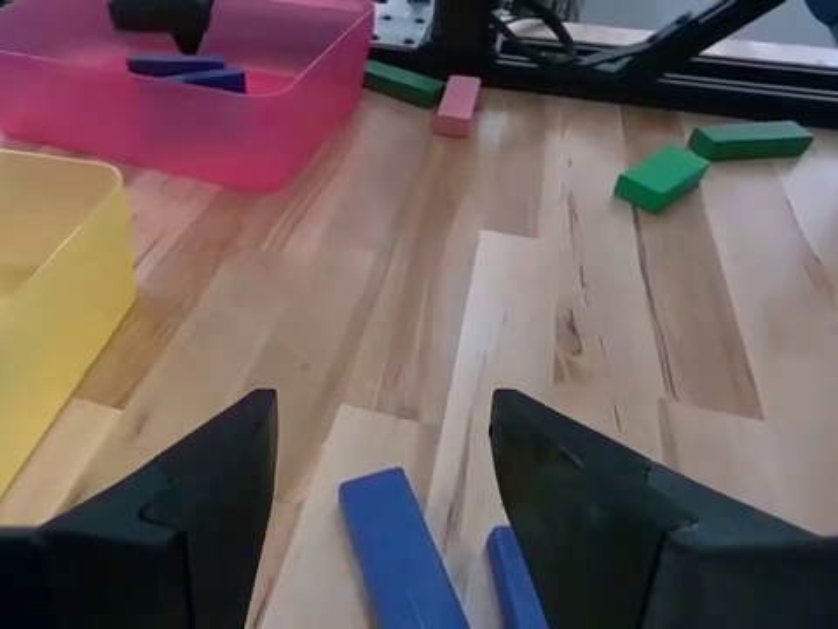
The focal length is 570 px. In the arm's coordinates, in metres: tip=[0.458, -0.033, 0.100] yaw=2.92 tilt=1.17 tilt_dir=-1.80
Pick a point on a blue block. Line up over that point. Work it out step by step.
Blue block: at (414, 600)
Going straight down, the gripper lands at: (372, 606)
Error right in the picture: about 0.014 m
Error up in the picture: about 0.001 m
Picture right, in the arm's axes = (cos(yaw), sin(yaw)) = (cos(2.92), sin(2.92)) = (-0.976, 0.220)
Picture up, in the arm's axes = (-sin(yaw), cos(yaw)) = (-0.220, -0.976)
Move = error right * picture right + error up * picture up = 0.014 * (-0.976, 0.220) + 0.001 * (-0.220, -0.976) = (-0.014, 0.002) m
Target = tip + move = (0.458, -0.033) + (-0.014, 0.002) = (0.444, -0.031) m
Distance to move = sqrt((-0.014)^2 + 0.002^2) = 0.014 m
Already lined up (within 0.02 m)? 0.014 < 0.02, so yes
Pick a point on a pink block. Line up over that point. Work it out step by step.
Pink block: at (461, 93)
Going straight down, the gripper lands at: (372, 606)
Error right in the picture: about 0.083 m
Error up in the picture: about 0.365 m
Picture right, in the arm's axes = (cos(yaw), sin(yaw)) = (cos(2.92), sin(2.92)) = (-0.976, 0.220)
Picture up, in the arm's axes = (-sin(yaw), cos(yaw)) = (-0.220, -0.976)
Move = error right * picture right + error up * picture up = 0.083 * (-0.976, 0.220) + 0.365 * (-0.220, -0.976) = (-0.161, -0.338) m
Target = tip + move = (0.458, -0.033) + (-0.161, -0.338) = (0.297, -0.371) m
Distance to move = sqrt((-0.161)^2 + (-0.338)^2) = 0.374 m
Already lined up (within 0.02 m)? 0.374 >= 0.02, so no
